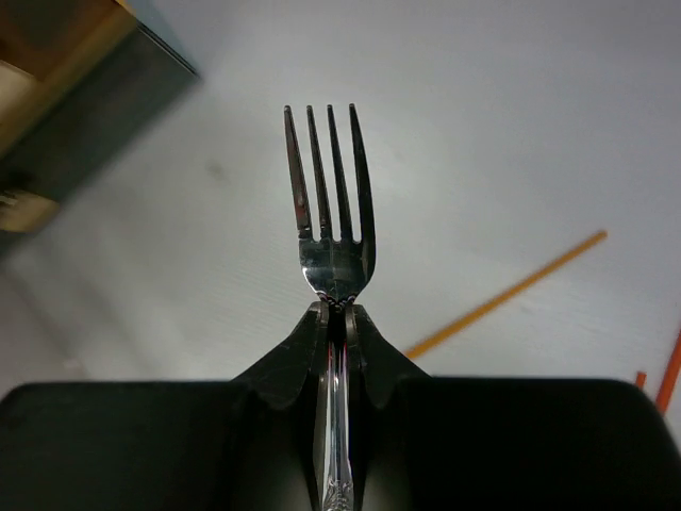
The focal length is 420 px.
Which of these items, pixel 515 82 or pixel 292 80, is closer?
pixel 515 82

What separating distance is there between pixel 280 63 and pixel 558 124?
19.6cm

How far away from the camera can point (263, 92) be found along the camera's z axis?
1.008 feet

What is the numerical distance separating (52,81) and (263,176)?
14.0 centimetres

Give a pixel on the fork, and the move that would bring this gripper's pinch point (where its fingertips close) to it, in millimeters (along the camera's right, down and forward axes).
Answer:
[337, 262], offset (0, -18, -13)

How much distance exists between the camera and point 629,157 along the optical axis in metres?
0.262

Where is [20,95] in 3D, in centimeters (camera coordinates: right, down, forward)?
(-18.8, -9.5, 24.7)

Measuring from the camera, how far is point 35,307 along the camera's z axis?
13.46 inches

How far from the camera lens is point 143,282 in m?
0.324

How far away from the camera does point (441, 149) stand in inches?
11.16

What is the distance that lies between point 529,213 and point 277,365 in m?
0.236

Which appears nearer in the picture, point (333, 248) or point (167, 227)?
point (333, 248)

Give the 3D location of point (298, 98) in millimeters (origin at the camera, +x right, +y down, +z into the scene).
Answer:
(-28, -112, 302)

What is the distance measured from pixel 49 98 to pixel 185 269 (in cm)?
14.1

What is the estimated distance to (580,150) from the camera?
0.268 meters

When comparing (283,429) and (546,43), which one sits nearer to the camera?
(283,429)

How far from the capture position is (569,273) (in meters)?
0.268

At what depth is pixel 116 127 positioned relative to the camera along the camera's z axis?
0.326 meters
